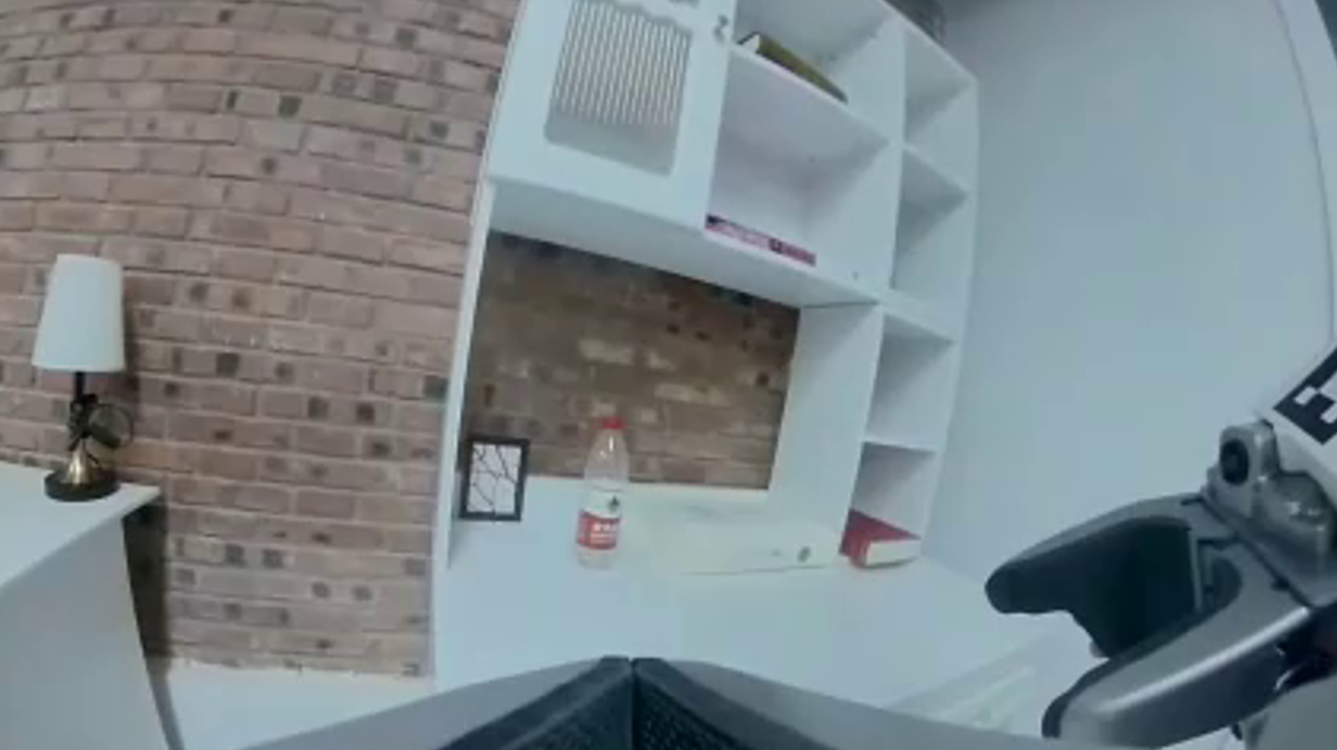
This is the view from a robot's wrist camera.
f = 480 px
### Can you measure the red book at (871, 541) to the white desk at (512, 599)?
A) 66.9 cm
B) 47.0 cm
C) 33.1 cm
A

